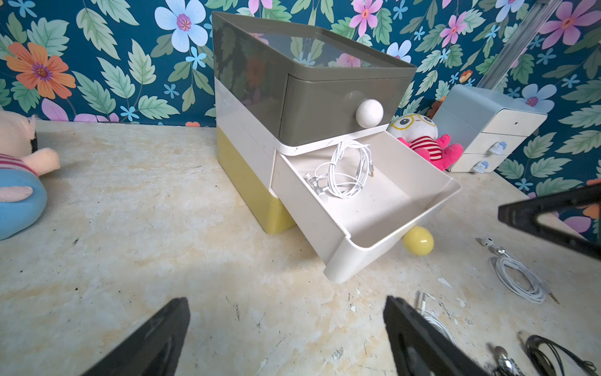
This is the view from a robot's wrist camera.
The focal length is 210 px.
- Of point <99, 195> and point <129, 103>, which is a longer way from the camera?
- Point <129, 103>.
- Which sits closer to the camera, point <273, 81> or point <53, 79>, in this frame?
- Point <273, 81>.
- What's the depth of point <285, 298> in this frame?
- 26 cm.
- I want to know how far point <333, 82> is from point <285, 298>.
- 23 cm.
